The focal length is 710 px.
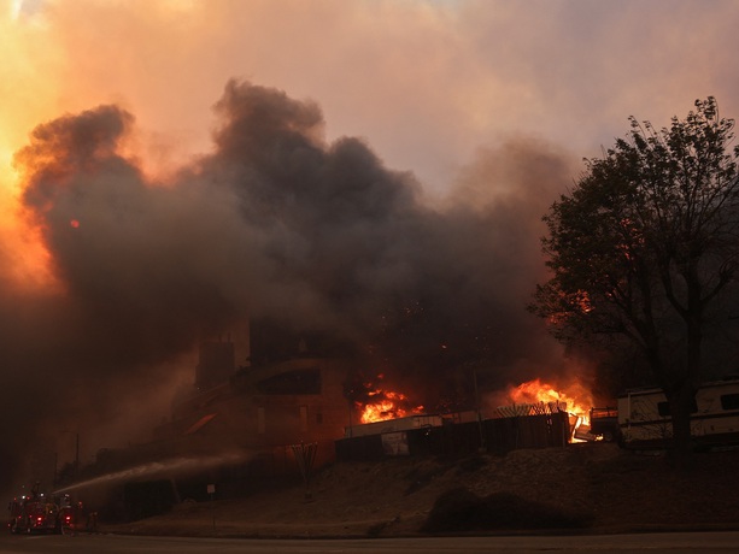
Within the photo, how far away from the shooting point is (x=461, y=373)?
2378 inches

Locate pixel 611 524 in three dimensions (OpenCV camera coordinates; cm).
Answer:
(833, 853, 2485)

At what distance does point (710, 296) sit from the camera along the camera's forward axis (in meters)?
27.7

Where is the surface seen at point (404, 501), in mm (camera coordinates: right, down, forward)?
(1903, 12326, 39131)

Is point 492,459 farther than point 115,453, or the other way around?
point 115,453

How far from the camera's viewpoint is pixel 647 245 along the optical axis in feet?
94.4

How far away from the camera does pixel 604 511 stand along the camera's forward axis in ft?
86.9

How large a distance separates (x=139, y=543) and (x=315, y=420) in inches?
1517

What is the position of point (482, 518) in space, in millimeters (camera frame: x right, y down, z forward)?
(4359, 9325, 27655)

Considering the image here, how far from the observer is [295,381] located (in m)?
74.2

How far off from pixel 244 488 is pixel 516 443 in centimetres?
2359

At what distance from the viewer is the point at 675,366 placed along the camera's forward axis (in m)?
41.9

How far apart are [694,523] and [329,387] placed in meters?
49.4

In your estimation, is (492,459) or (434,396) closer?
(492,459)

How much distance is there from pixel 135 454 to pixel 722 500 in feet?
158

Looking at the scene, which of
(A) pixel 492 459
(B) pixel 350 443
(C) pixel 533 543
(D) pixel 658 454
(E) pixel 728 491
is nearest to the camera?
(C) pixel 533 543

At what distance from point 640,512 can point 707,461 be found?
488 centimetres

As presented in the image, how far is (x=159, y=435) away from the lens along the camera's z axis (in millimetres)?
78781

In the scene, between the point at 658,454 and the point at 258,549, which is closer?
the point at 258,549

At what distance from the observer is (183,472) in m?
55.0

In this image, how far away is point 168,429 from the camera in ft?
255

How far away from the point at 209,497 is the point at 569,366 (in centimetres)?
2894

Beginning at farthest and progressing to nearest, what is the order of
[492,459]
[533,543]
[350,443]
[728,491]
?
[350,443], [492,459], [728,491], [533,543]
